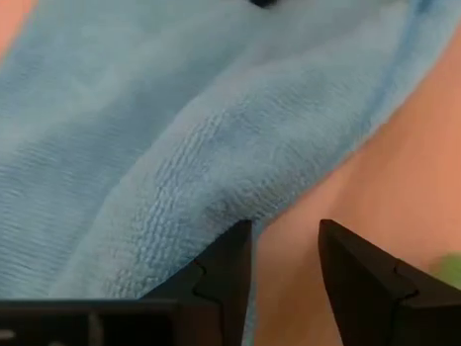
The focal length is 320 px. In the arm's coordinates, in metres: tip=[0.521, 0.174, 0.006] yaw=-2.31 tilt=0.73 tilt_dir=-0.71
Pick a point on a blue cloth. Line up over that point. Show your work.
Blue cloth: pixel (173, 109)
Where the gripper would land: (289, 236)
Gap right in the picture ≈ -0.049 m
Gap up in the picture ≈ 0.053 m
Picture right, in the arm's axes = (cos(yaw), sin(yaw)) = (cos(-2.31), sin(-2.31)) = (-0.674, -0.739)
Picture up, in the arm's axes = (-sin(yaw), cos(yaw)) = (0.739, -0.674)
Move = gap right · picture right + gap up · picture up = -0.049 · (-0.674, -0.739) + 0.053 · (0.739, -0.674) = (0.072, 0.000) m
New position = tip + move = (0.521, 0.174) + (0.072, 0.000) = (0.593, 0.174) m
Distance to move = √(0.072² + 0.000²) = 0.072 m
Lined up before the move (within 0.02 m)? 0.072 ≥ 0.02, so no
